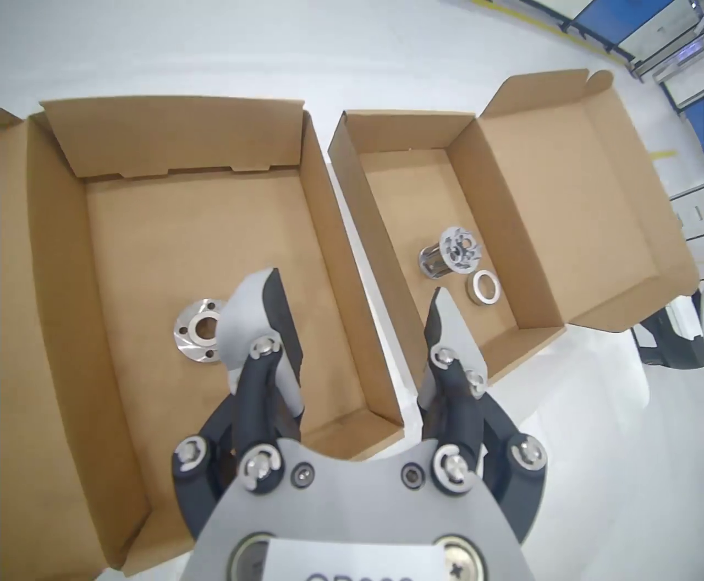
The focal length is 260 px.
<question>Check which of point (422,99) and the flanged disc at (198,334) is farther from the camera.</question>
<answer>point (422,99)</answer>
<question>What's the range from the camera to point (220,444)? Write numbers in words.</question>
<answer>seventy-nine millimetres</answer>
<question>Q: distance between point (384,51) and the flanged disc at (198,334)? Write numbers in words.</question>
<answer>five hundred forty-two millimetres</answer>
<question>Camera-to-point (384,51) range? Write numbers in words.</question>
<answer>four hundred thirty-nine millimetres</answer>
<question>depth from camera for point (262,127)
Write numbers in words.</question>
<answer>two hundred fifty-three millimetres</answer>
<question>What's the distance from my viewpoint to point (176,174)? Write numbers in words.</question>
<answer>two hundred fifty-six millimetres</answer>
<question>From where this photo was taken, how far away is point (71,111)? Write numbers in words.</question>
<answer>one hundred eighty-one millimetres</answer>
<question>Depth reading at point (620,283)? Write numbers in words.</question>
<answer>three hundred fifty-nine millimetres</answer>
